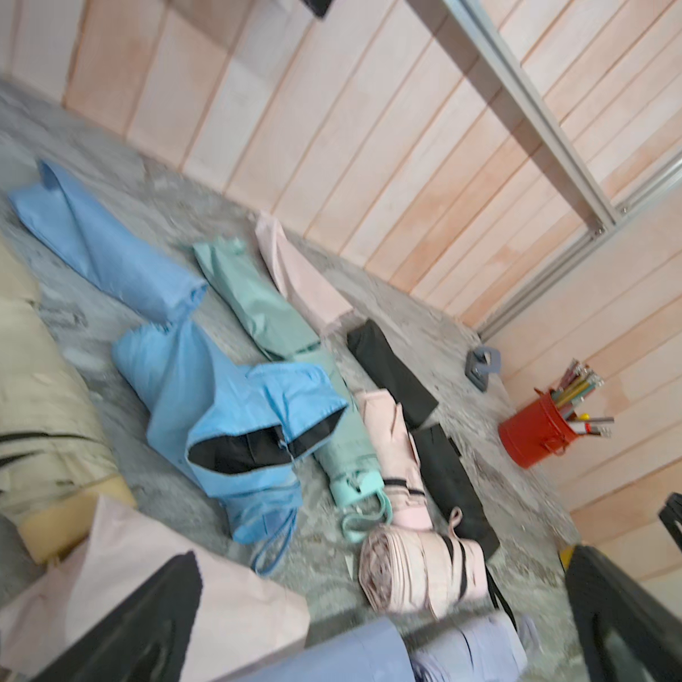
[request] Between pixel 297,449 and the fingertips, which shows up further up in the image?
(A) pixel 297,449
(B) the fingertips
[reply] A
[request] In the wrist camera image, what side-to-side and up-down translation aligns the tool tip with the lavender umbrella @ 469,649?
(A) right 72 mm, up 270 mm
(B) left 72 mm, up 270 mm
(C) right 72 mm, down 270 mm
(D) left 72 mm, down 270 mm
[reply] C
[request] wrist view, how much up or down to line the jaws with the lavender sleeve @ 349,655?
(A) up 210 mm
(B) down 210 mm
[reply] B
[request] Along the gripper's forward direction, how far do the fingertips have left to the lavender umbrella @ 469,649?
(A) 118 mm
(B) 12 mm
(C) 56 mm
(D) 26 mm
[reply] A
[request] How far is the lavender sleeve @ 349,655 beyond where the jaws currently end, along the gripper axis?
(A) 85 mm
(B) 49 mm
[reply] A
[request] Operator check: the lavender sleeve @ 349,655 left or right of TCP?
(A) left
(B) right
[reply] A
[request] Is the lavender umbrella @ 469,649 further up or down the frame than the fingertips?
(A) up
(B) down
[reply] B
